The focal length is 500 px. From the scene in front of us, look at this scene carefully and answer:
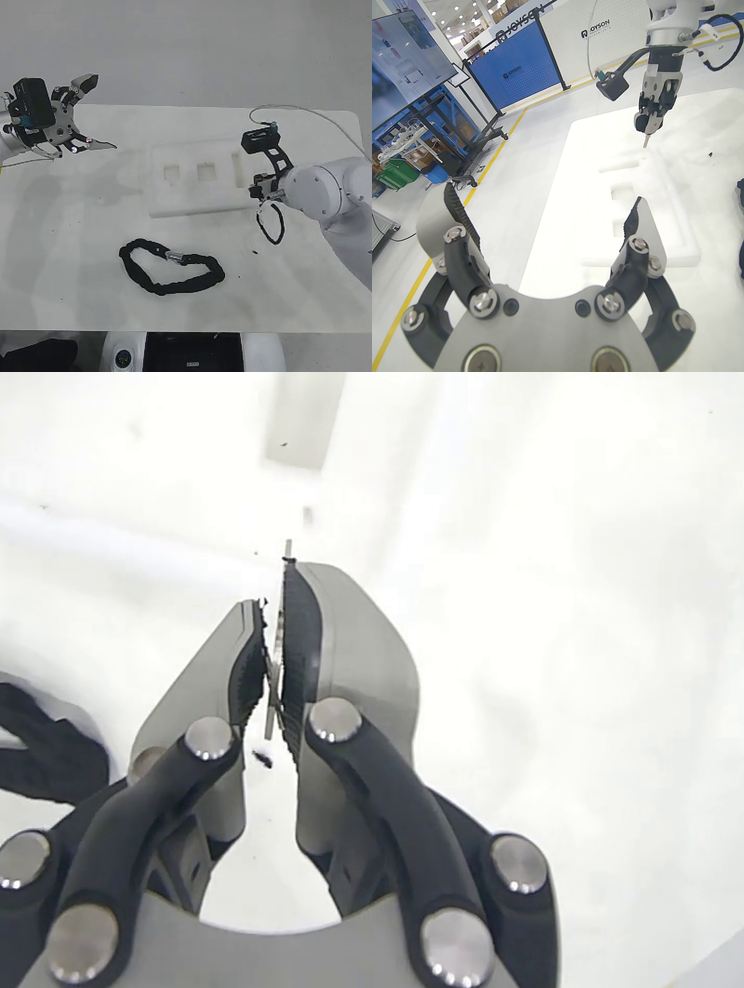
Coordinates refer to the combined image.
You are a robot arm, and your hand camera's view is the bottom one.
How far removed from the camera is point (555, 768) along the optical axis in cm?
29.3

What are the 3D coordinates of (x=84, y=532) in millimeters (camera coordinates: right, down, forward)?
(-118, -58, 179)

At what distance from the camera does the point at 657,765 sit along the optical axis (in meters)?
0.29

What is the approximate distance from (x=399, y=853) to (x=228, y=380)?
16.4 cm

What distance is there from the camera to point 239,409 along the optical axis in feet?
0.53

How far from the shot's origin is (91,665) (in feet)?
0.84

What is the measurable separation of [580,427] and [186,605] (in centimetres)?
19.4

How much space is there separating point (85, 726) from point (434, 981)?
281 mm

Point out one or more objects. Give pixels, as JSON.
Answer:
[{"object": "thin metal key", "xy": [273, 696]}]

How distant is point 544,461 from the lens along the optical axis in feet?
0.67

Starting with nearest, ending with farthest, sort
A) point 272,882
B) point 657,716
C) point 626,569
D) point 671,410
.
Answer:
point 671,410, point 626,569, point 657,716, point 272,882

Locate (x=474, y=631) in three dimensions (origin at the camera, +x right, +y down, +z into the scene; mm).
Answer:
(47, -24, 247)

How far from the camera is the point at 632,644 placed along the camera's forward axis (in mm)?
251

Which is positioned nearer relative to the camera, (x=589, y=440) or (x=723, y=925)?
(x=589, y=440)

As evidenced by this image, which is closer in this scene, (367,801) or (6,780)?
(367,801)

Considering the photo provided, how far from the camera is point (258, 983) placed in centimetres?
6.0

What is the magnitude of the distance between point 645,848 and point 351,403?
0.30 meters

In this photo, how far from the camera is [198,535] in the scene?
184 mm
